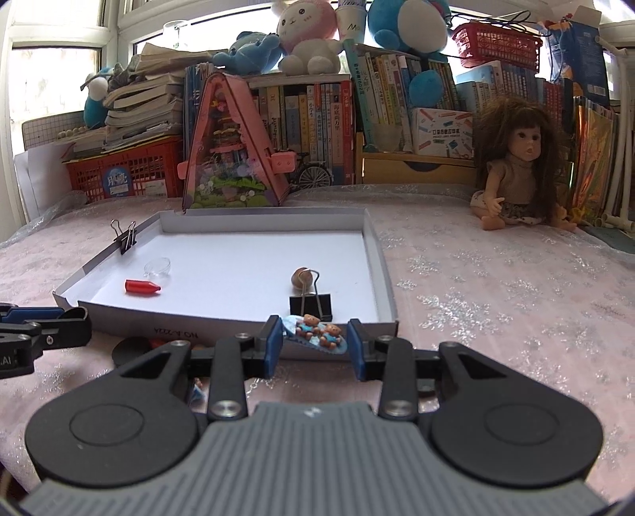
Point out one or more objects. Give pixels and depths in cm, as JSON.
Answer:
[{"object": "dark disc", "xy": [131, 350], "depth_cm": 18.4}, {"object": "doll", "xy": [516, 175], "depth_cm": 41.7}]

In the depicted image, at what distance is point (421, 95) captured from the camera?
0.503 m

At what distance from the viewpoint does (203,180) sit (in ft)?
1.624

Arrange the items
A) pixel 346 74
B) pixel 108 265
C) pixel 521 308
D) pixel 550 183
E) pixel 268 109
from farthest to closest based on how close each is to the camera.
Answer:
pixel 268 109
pixel 346 74
pixel 550 183
pixel 108 265
pixel 521 308

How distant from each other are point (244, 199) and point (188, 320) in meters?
0.344

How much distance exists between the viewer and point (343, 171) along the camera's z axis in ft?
1.909

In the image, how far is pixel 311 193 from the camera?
55.0 cm

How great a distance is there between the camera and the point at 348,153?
0.561 m

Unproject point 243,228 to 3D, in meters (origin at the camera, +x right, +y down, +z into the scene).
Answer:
(-0.096, -0.034, 0.398)

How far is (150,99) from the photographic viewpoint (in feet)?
1.644

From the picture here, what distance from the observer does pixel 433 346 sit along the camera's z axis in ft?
0.659

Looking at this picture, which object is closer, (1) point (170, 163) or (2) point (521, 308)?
(2) point (521, 308)

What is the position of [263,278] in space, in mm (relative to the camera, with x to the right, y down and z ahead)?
(-49, 25, 291)

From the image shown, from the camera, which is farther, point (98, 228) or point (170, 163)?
point (170, 163)

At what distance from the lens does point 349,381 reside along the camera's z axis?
178 mm

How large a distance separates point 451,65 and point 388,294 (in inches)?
22.63

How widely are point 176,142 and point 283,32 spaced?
0.358m

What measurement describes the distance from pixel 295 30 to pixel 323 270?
57.6cm
